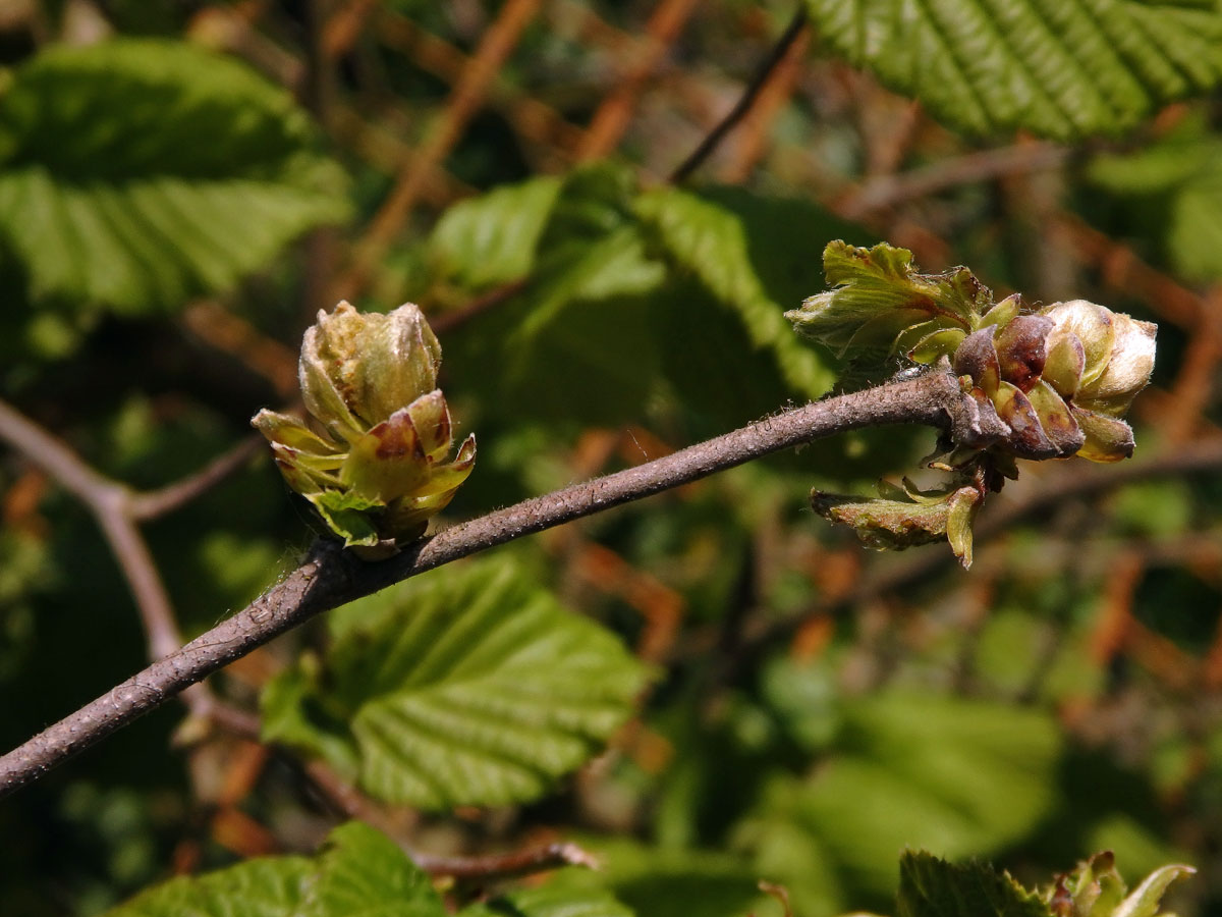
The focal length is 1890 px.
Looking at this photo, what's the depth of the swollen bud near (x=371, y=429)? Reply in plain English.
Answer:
Around 10.2 centimetres.
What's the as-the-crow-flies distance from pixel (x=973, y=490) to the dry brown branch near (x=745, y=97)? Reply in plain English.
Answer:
About 5.1 centimetres.
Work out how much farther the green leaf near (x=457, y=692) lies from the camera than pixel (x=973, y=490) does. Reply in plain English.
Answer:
Close to 4.8 centimetres.
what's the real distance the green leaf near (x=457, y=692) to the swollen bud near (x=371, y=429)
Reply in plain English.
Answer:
That's roughly 5.2 centimetres.
